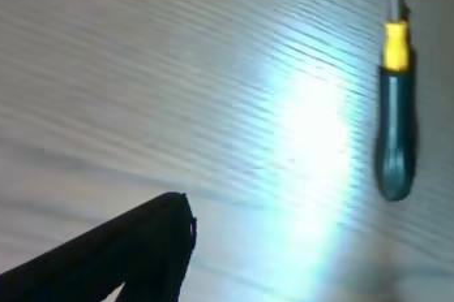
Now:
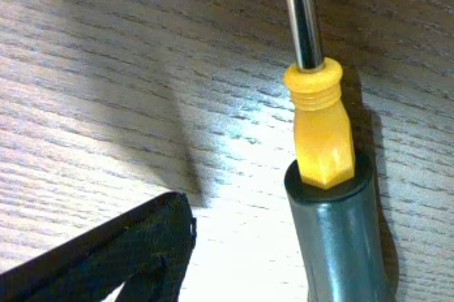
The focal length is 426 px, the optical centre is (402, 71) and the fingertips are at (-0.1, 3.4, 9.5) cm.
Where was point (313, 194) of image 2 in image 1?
[390, 73]
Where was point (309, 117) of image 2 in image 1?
[392, 40]
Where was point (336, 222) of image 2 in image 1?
[398, 86]
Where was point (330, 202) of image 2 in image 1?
[397, 76]
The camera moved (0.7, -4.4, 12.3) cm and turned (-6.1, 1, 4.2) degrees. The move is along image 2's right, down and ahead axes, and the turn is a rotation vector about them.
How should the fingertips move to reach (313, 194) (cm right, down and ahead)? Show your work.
In image 1: (390, 73)
Lens distortion: small
With the camera's turn undone = (390, 73) rotated by (6.1, -1, -4.2) degrees = (381, 29)
Disparity in y = 29 - 194 = -165 px
Pixels from centre = 29 - 71 = -42 px
Depth = (focal length × move down - pixels from centre × move ahead) / disparity = (426 × (-4.4) - (-42) × 12.3) / (-165) = (-1874.4 - (-516.6)) / (-165) = -1357.8 / (-165) = 8.2 cm
Right of the camera = (x - centre x) × depth / focal length = (313 - 402) × 8.2 / 426 = -1.7 cm
Down from the camera = (y - centre y) × depth / focal length = (194 - 71) × 8.2 / 426 = 2.4 cm
Offset = (right, down, depth) - fingertips = (-1.7, 2.4, 8.2) - (-0.1, 3.4, 9.5) = (-1.6, -1.0, -1.3) cm
If I closed now, would that point be between the fingertips? maybe
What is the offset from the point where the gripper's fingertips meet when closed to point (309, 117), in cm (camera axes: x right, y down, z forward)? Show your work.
In image 1: (392, 40)
Lens distortion: small
With the camera's turn undone = (392, 40) rotated by (6.1, -1, -4.2) degrees = (380, -5)
Disparity in y = -5 - 117 = -122 px
Pixels from centre = -5 - 71 = -76 px
Depth = (focal length × move down - pixels from centre × move ahead) / disparity = (426 × (-4.4) - (-76) × 12.3) / (-122) = (-1874.4 - (-934.8)) / (-122) = -939.6 / (-122) = 7.7 cm
Right of the camera = (x - centre x) × depth / focal length = (309 - 402) × 7.7 / 426 = -1.7 cm
Down from the camera = (y - centre y) × depth / focal length = (117 - 71) × 7.7 / 426 = 0.8 cm
Offset = (right, down, depth) - fingertips = (-1.7, 0.8, 7.7) - (-0.1, 3.4, 9.5) = (-1.6, -2.6, -1.8) cm
If I closed now, would that point be between the fingertips? no
